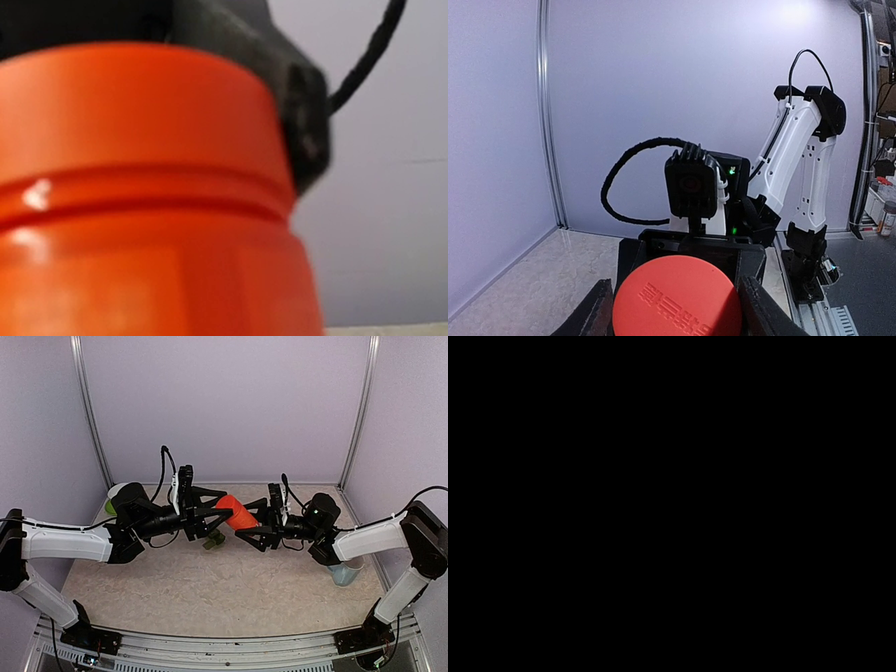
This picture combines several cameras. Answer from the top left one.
I'd like the distance from the camera to the point at x=396, y=163. Measure in millimetres.
Answer:
about 761 millimetres
What depth would a depth sensor at the camera report for the point at x=257, y=217, in millimetres?
Answer:
about 76 millimetres
Give me the range from the camera to the point at x=41, y=325. Measure in millimetres.
Answer:
about 60 millimetres
Tell me how far it is between the point at x=80, y=201 and the point at x=45, y=257. Measure in millimetres.
Answer:
about 7 millimetres
